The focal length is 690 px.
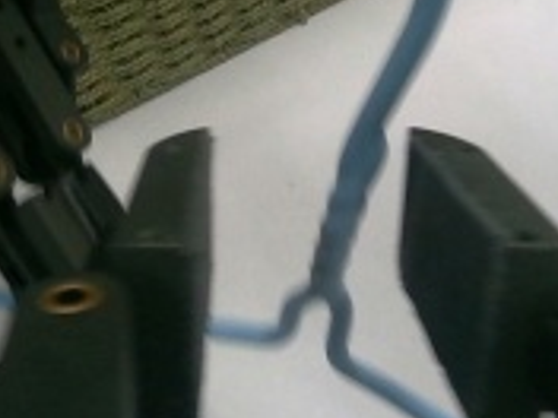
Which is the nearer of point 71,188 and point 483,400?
point 483,400

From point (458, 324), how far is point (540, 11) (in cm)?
31.4

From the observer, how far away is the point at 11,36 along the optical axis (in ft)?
0.545

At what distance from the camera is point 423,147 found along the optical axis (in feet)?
0.319

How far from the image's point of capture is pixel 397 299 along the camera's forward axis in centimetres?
27.9

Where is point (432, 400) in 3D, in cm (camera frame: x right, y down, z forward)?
(5.5, 6.8, 25.5)

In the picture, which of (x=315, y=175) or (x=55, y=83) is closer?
(x=55, y=83)

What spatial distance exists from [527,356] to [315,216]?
0.225 metres

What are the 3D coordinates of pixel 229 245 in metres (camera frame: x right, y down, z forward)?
(-0.022, 0.015, 0.302)

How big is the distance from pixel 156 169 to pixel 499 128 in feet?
0.841

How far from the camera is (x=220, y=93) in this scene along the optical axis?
13.93 inches

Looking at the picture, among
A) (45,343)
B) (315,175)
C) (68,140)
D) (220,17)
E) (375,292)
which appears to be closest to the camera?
(45,343)

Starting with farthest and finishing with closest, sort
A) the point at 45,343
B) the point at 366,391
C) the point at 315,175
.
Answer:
the point at 315,175 > the point at 366,391 > the point at 45,343

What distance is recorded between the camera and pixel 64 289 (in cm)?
7.1

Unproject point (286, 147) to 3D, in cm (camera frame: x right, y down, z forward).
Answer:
(0.3, -3.0, 32.9)

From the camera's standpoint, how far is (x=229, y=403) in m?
0.263

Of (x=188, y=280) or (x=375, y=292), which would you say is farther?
(x=375, y=292)

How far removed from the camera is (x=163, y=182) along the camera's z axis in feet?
0.291

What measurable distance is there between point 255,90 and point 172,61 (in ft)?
0.147

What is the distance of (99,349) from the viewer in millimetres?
63

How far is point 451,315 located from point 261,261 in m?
0.210

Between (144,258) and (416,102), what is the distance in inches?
10.88

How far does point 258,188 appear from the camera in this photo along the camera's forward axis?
0.317 metres
